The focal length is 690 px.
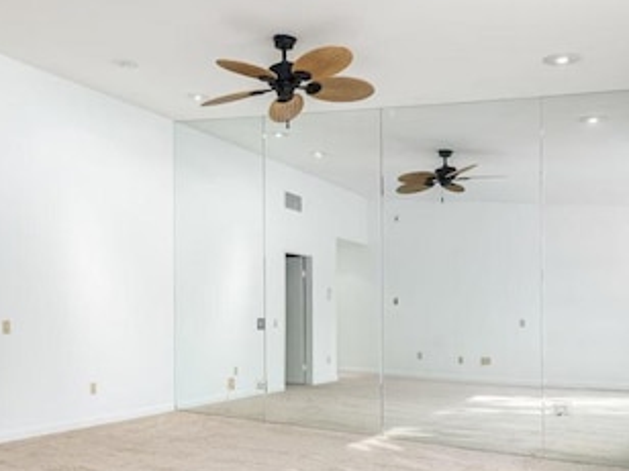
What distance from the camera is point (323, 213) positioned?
731cm

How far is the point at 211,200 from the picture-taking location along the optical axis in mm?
7511

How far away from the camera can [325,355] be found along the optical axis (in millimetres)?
7037

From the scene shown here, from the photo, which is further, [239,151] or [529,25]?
[239,151]

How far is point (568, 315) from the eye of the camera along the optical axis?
5831 mm

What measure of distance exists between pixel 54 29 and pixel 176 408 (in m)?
4.03

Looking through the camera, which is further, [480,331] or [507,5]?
[480,331]

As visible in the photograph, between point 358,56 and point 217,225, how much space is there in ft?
8.72

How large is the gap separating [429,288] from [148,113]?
3337mm

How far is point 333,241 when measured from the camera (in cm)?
705

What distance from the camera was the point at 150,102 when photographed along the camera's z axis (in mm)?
6808

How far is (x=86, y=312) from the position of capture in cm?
617

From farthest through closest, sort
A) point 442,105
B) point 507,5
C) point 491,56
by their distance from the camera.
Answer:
point 442,105 > point 491,56 > point 507,5

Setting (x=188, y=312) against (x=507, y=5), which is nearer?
(x=507, y=5)

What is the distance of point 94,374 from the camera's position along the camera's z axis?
6.20 m

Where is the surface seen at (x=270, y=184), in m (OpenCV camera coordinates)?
(-0.49, -0.52, 7.43)

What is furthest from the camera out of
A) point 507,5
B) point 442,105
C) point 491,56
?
point 442,105

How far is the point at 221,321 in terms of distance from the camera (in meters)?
7.35

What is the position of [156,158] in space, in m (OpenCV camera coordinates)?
(-1.68, -0.80, 7.24)

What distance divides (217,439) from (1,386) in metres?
1.86

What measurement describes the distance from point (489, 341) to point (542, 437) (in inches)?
34.3

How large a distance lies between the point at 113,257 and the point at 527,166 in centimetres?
379

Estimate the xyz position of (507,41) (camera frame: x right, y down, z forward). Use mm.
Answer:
(1324, -1341, 5308)
